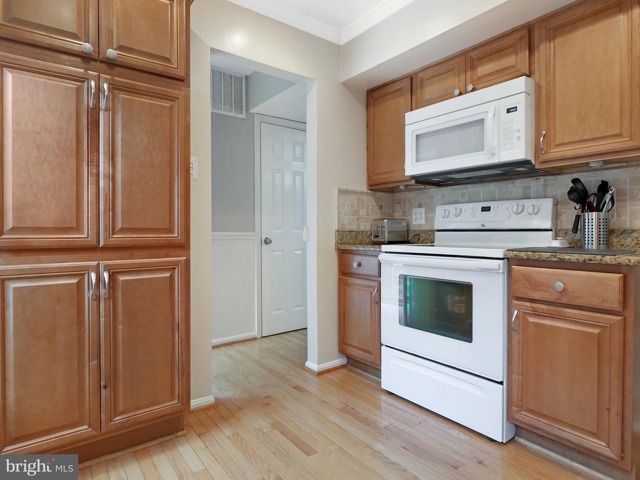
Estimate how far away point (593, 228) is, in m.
1.596
